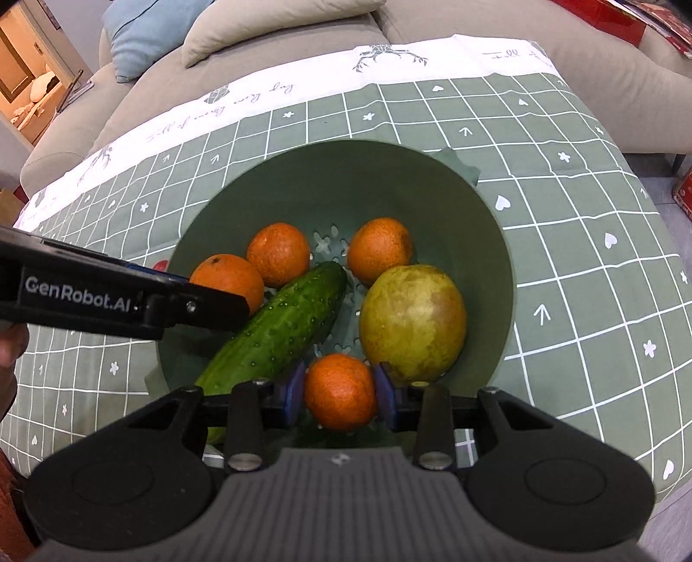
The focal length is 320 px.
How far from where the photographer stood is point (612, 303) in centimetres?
18.3

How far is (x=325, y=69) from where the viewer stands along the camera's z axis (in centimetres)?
39.9

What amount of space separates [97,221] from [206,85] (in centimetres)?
31.6

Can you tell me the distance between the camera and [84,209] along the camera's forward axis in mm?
403

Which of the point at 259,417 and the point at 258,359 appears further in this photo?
the point at 258,359

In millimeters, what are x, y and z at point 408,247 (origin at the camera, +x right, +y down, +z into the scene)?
(43, -28, 205)

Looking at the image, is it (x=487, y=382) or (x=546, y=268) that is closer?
(x=487, y=382)

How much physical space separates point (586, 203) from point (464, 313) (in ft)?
0.62

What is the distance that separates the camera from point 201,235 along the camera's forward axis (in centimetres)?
19.9

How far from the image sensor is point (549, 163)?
24.8 centimetres

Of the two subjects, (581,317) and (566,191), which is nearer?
(581,317)

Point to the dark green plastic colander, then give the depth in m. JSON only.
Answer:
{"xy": [498, 242], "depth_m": 0.146}

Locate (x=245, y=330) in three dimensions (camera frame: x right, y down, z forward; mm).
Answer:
(-50, 21, 162)

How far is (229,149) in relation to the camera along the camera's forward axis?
35.1 centimetres

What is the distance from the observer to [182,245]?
7.43 inches

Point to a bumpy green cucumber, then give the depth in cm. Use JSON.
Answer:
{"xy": [277, 329], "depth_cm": 16.4}

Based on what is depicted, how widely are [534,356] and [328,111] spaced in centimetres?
33.3

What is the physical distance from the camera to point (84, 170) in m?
0.48

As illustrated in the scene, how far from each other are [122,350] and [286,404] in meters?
0.26
